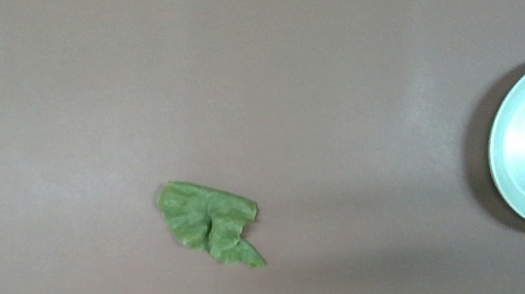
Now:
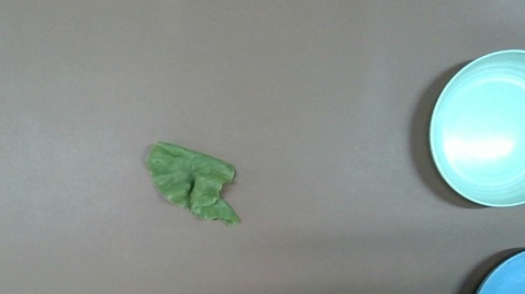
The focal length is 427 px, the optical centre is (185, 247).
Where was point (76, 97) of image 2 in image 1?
[76, 136]
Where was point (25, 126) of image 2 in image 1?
[25, 172]
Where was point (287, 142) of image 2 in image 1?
[316, 170]
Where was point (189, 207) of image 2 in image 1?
[207, 251]
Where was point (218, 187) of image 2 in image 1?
[238, 229]
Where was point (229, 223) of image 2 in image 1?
[253, 266]
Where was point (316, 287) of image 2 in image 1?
out of view
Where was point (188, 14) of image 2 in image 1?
[194, 34]
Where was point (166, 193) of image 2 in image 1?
[181, 237]
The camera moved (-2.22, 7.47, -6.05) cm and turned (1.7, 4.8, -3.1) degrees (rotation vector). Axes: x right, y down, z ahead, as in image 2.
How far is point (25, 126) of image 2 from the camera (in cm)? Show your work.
In image 1: (25, 172)
Lens distortion: small
Without the rotation = (25, 172) rotated by (-1.7, -4.8, 3.1) degrees = (-12, 173)
Disparity in y = 173 − 126 = 47 px
Pixels from centre = 173 − 247 = -74 px
Depth = (focal length × move down − pixels from centre × move ahead) / disparity = (427 × 7.47 − (-74) × (-6.05)) / 47 = (3189.69 − 447.7) / 47 = 2741.99 / 47 = 58.3 cm
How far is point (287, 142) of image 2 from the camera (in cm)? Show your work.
In image 1: (316, 170)
Lens distortion: small
Without the rotation = (316, 170) rotated by (-1.7, -4.8, 3.1) degrees = (281, 191)
Disparity in y = 191 − 142 = 49 px
Pixels from centre = 191 − 247 = -56 px
Depth = (focal length × move down − pixels from centre × move ahead) / disparity = (427 × 7.47 − (-56) × (-6.05)) / 49 = (3189.69 − 338.8) / 49 = 2850.89 / 49 = 58.2 cm
